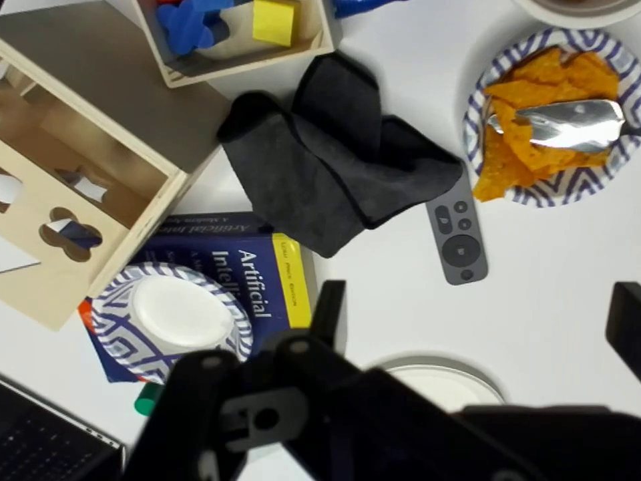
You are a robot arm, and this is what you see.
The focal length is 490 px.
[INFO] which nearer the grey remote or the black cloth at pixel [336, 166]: the black cloth
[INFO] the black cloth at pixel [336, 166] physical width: 14.3 cm
